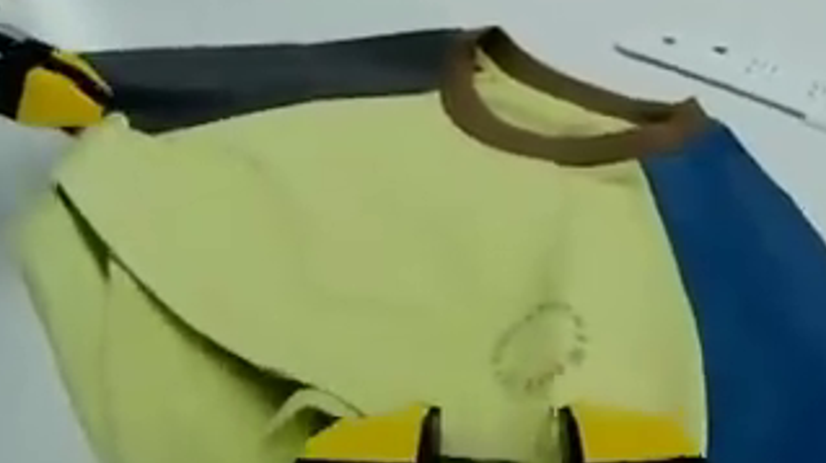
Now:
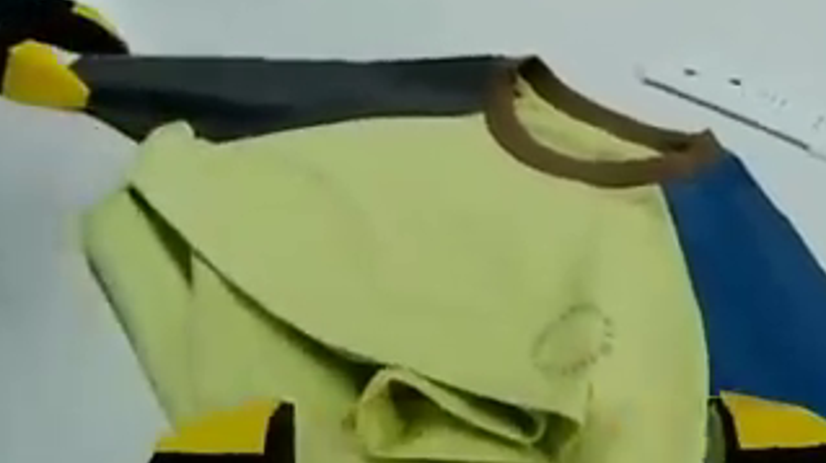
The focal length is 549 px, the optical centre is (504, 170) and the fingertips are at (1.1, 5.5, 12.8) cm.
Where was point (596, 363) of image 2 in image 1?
[564, 374]
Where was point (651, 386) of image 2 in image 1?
[634, 396]
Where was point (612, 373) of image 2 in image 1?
[584, 384]
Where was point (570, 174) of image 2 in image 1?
[535, 152]
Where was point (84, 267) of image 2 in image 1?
[17, 274]
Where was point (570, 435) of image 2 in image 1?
out of view
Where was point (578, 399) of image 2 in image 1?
[540, 423]
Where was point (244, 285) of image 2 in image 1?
[158, 290]
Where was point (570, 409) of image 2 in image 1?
[521, 452]
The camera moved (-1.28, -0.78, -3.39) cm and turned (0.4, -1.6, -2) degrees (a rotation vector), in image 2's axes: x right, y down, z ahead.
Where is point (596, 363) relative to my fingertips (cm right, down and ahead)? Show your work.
In image 1: (564, 374)
Lens distortion: too large to triangulate
Estimated depth ≈ 18.3 cm
Right of the camera ≈ 3.3 cm
Down from the camera ≈ 6.8 cm
From the fingertips = (right, down, depth) − fingertips = (3.3, 6.8, 18.3) − (1.1, 5.5, 12.8) = (2.2, 1.3, 5.5) cm
If I closed now, would that point be between the fingertips? no
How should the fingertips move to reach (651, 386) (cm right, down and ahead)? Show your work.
In image 1: (634, 396)
Lens distortion: noticeable, but triangulation still works here
Corrected for the turn = (634, 396) rotated by (-0.4, 1.6, 2) degrees = (643, 407)
Disparity in y = 407 − 386 = 21 px
Pixels from centre = 407 − 170 = 237 px
Depth = (focal length × move down − pixels from centre × move ahead) / disparity = (549 × (-0.78) − 237 × (-3.39)) / 21 = (-428.22 − (-803.43)) / 21 = 375.21 / 21 = 17.9 cm
Right of the camera ≈ 5.2 cm
Down from the camera ≈ 7.7 cm
From the fingertips = (right, down, depth) − fingertips = (5.2, 7.7, 17.9) − (1.1, 5.5, 12.8) = (4.1, 2.2, 5.1) cm
If I closed now, would that point be between the fingertips? no
